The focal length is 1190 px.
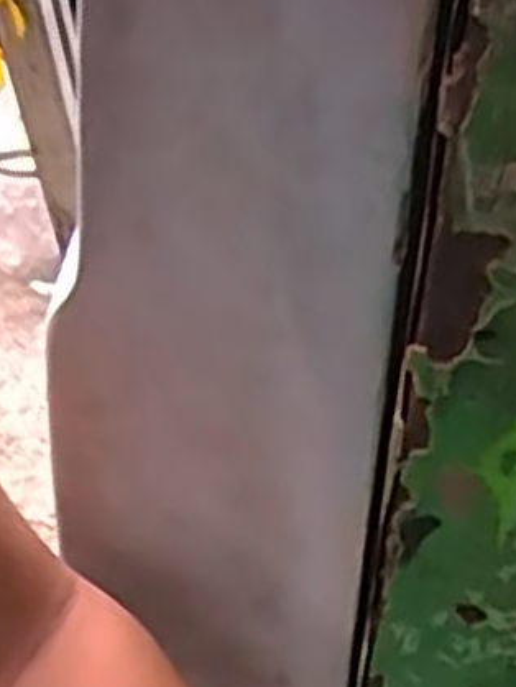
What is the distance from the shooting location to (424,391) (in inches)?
15.26

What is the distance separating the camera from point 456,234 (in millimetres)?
350

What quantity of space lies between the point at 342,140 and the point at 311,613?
0.23 meters

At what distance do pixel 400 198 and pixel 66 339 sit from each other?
0.446ft

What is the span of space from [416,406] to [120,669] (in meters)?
0.15

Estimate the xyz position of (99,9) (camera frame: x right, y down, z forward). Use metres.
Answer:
(-0.045, -0.096, 0.366)

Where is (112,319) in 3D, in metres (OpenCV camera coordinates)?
(-0.051, -0.008, 0.435)

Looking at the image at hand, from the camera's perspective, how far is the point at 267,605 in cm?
51.7

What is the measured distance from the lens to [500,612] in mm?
443

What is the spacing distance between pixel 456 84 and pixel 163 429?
192 mm

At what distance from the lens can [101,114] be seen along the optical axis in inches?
15.25

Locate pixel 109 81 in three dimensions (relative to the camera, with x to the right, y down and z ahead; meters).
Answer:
(-0.044, -0.078, 0.376)

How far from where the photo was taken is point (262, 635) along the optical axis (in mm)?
531

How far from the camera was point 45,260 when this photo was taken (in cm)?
203.1

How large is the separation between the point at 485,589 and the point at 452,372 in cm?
10.5

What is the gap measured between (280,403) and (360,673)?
129 millimetres

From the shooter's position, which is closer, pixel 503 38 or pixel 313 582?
pixel 503 38

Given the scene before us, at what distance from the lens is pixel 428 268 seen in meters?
0.36

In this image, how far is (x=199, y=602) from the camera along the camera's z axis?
519mm
